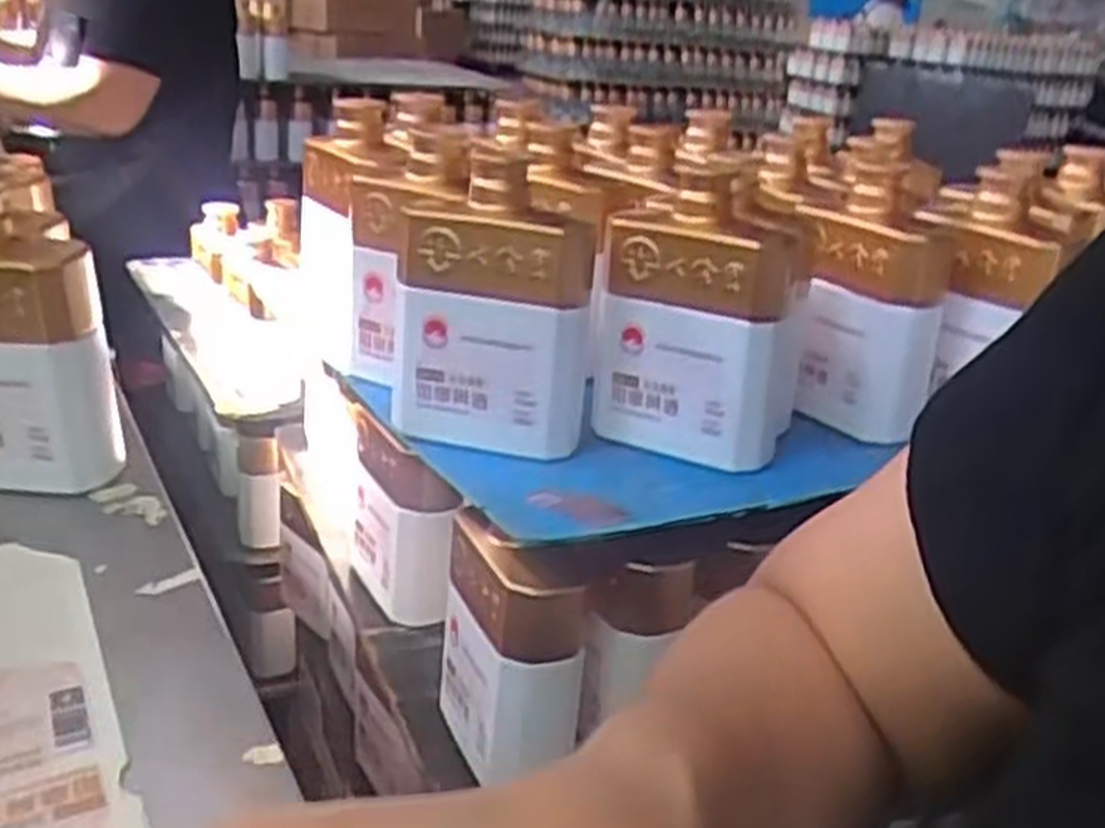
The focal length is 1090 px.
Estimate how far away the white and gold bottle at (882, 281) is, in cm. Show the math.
Edges: (878, 119), (876, 444)
Physical size ≈ 20.8 cm
Size in the image = √((878 - 876)² + (444 - 119)²) = 325 px
Depth = focal length × physical size / size in the image = 1090 × 20.8 / 325 = 69.8 cm
